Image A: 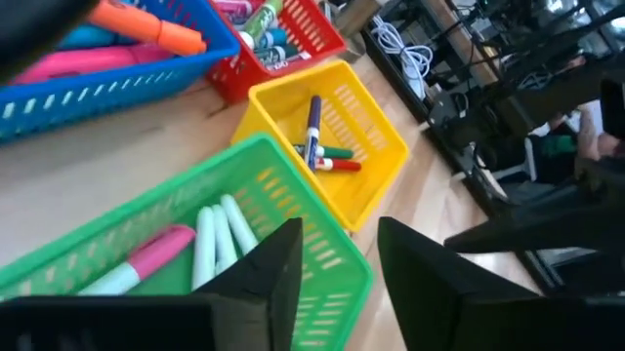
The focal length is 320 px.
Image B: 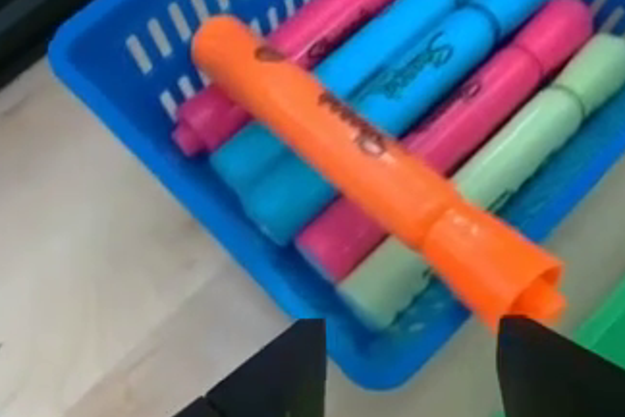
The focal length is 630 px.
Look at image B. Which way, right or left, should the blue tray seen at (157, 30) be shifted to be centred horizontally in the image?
right

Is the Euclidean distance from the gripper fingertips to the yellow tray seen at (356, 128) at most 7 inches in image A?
No.

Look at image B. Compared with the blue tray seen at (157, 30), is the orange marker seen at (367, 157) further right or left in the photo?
right

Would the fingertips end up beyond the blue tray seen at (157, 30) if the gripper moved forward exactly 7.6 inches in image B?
Yes.

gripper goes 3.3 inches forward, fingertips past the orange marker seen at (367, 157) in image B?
Yes.

